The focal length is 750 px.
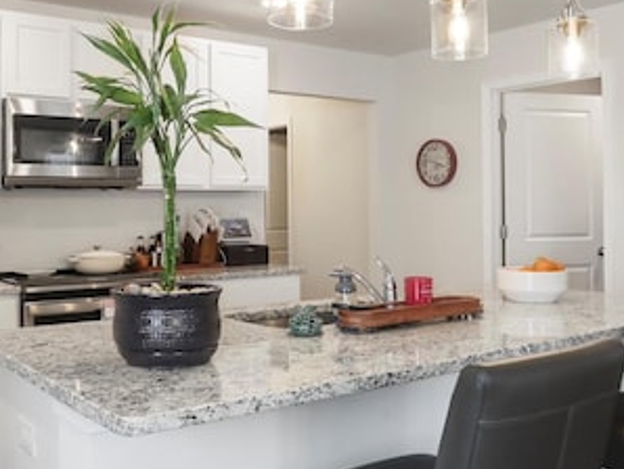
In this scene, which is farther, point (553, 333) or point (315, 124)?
point (315, 124)

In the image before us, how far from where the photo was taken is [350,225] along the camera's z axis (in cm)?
604

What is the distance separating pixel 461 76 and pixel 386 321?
3.51 metres

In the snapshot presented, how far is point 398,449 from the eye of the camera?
2.03 metres

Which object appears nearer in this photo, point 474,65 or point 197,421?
point 197,421

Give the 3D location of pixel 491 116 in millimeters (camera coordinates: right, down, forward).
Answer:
(1194, -799, 5061)

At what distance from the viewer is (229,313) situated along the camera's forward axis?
2494mm

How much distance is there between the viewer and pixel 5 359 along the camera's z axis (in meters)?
1.64

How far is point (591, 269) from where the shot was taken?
533cm

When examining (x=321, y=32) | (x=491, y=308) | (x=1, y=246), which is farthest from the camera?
(x=321, y=32)

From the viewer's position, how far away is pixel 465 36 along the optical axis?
7.48 feet

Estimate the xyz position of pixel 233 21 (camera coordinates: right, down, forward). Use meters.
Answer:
(-0.49, -1.33, 4.57)

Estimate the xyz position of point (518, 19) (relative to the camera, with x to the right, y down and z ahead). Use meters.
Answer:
(1.27, -1.34, 4.67)

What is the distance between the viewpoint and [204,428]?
1629 millimetres

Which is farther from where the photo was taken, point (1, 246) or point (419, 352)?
point (1, 246)

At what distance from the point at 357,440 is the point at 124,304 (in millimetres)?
741

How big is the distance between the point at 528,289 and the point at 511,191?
259cm

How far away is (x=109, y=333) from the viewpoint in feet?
6.46

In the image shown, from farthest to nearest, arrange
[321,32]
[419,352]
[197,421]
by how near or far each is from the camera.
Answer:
[321,32] > [419,352] > [197,421]

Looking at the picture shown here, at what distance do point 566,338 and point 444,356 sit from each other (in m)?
0.42

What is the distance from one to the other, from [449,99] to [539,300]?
2.93 meters

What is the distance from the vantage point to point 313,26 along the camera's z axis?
2020 mm

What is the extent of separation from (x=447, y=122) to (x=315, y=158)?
1.44 meters
